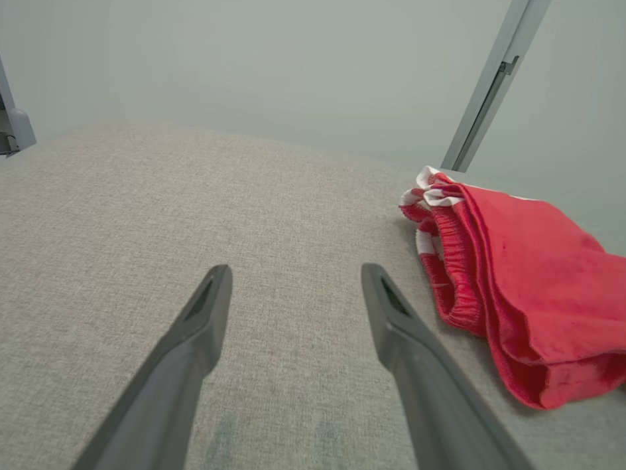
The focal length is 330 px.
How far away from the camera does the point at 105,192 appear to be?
0.269 m

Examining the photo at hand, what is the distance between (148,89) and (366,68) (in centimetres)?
44.6

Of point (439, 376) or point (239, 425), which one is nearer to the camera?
point (439, 376)

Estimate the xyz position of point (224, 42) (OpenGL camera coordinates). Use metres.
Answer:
(-0.168, 0.366, -0.624)

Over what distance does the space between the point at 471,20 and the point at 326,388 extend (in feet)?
2.275

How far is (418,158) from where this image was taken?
742 millimetres

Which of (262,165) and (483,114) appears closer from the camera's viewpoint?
(262,165)

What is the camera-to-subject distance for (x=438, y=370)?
0.219ft

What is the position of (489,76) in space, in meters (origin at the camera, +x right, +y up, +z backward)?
(0.346, 0.311, -0.652)

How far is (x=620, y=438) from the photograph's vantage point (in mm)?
167

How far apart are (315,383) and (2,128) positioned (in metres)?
1.455

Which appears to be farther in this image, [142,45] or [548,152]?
[548,152]

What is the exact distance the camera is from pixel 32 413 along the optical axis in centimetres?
13.5

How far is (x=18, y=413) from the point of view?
0.134 m

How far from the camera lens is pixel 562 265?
0.663ft

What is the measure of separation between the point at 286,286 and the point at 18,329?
5.85 inches

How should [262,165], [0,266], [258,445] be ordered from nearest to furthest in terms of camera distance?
[258,445], [0,266], [262,165]

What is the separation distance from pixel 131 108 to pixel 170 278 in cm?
65.4

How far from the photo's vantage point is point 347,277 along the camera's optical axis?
0.225 metres

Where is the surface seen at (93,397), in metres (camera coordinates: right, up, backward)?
(-0.103, -0.076, -0.144)

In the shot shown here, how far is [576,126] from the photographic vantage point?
69.2 cm

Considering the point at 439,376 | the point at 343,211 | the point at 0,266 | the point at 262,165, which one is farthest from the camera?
the point at 262,165

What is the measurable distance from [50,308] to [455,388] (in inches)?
8.21
